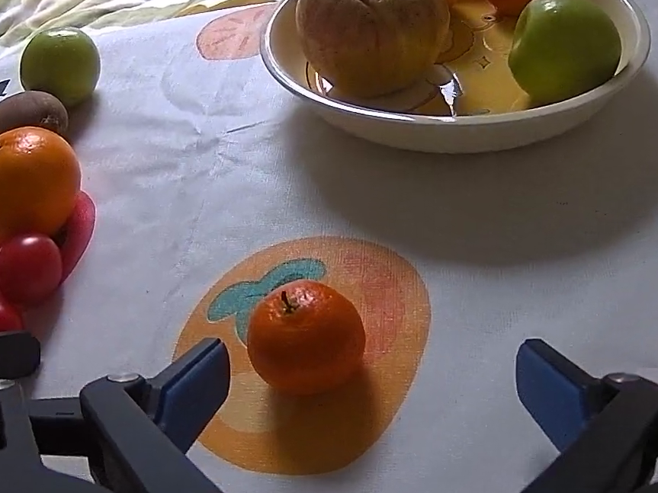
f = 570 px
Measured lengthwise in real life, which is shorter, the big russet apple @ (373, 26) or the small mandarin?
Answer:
The small mandarin
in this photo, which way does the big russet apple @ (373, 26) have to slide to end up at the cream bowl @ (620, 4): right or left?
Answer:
Right
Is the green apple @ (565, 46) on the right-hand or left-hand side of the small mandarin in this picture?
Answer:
Right
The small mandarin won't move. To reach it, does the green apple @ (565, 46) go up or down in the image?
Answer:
Down
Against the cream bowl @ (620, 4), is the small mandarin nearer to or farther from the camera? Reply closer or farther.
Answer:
Closer
